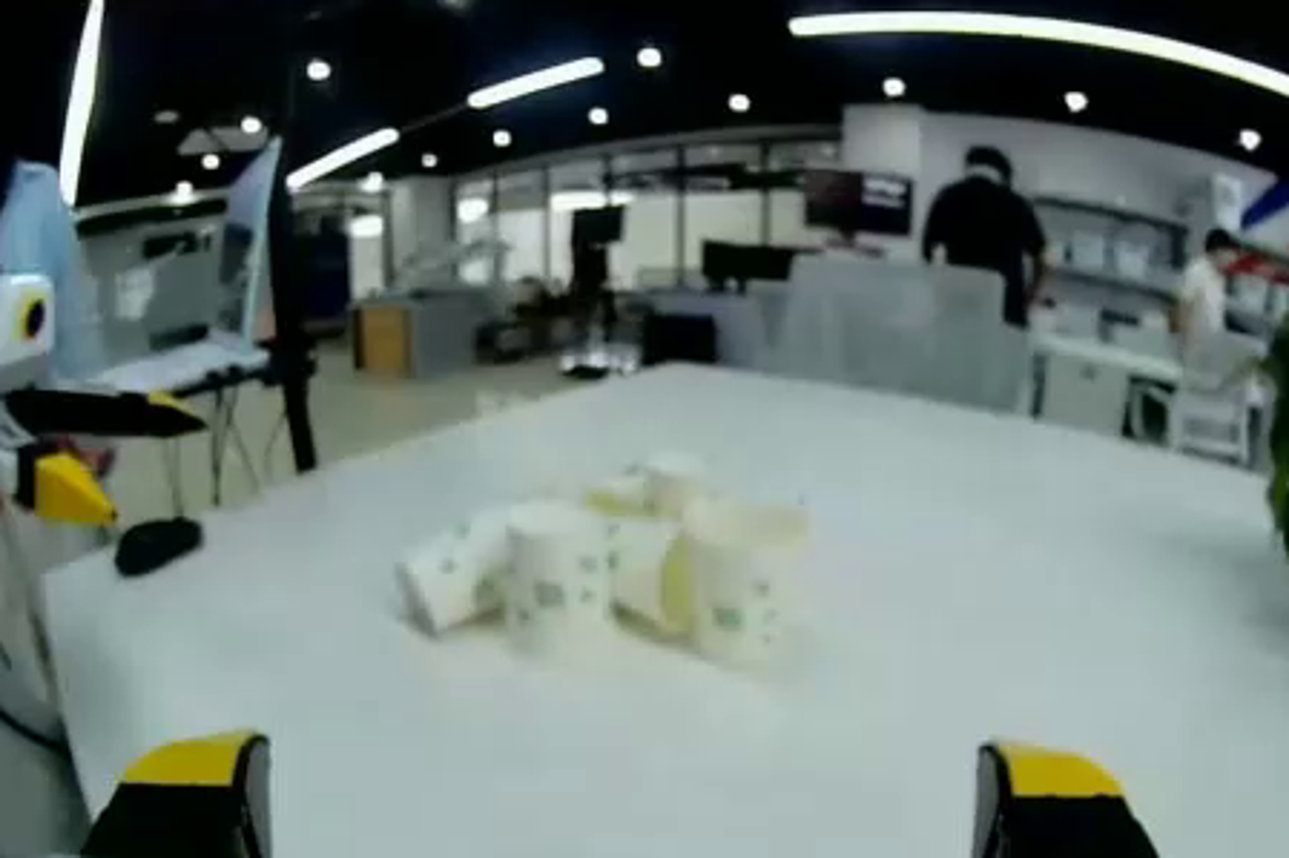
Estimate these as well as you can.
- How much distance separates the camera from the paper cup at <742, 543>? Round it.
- Roughly 32 centimetres
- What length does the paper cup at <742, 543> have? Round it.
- Roughly 9 centimetres
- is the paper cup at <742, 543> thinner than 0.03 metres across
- No
